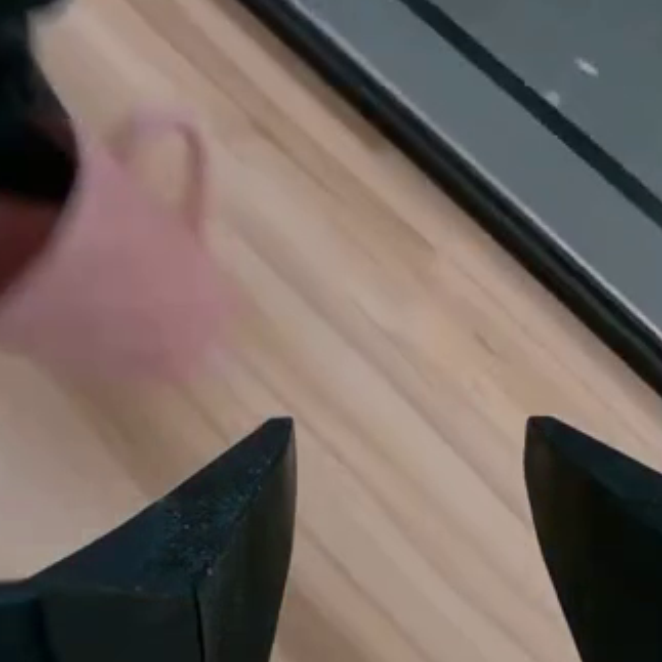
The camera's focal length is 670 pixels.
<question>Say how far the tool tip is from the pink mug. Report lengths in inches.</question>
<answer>6.4</answer>
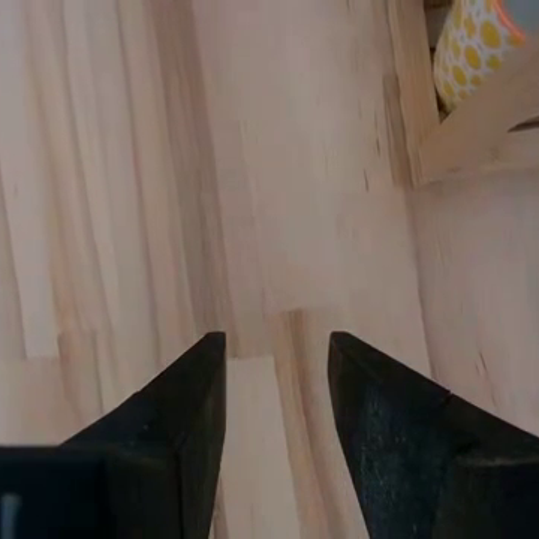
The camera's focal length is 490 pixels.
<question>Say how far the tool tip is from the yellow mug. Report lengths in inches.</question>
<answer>7.1</answer>
